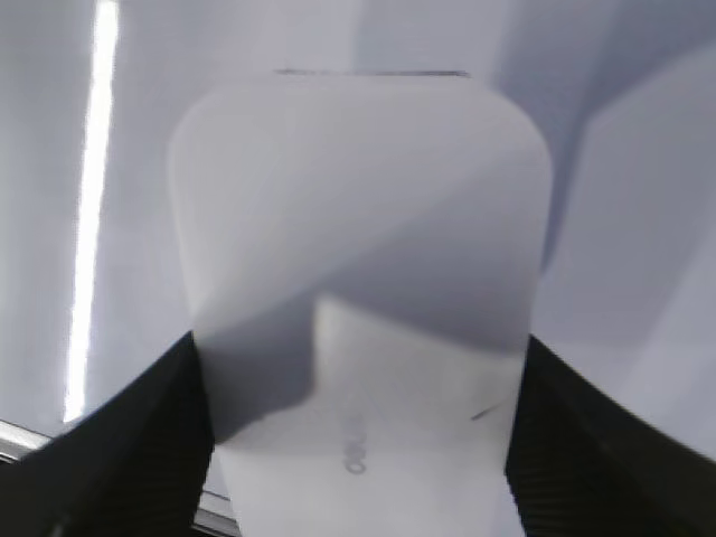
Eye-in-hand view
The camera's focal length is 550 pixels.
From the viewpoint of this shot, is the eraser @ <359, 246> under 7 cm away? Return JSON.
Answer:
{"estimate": false}
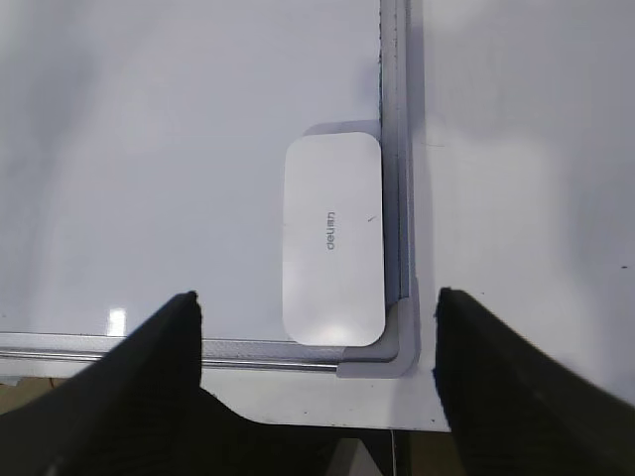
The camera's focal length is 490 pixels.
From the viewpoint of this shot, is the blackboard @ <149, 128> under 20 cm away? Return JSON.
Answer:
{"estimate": false}
